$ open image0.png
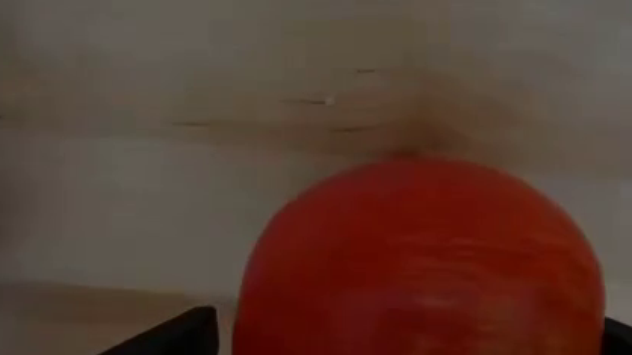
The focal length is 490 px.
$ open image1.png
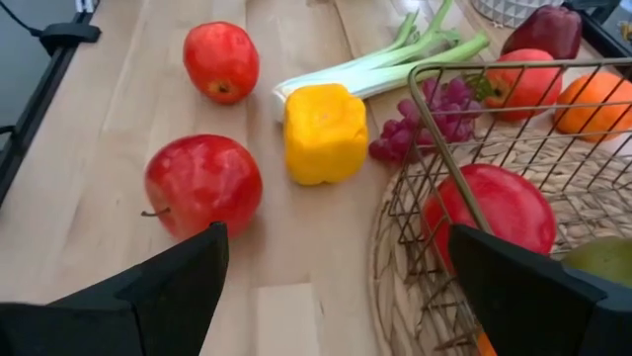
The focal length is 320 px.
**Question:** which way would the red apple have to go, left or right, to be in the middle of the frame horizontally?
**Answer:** right

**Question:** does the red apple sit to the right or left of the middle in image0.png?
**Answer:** right

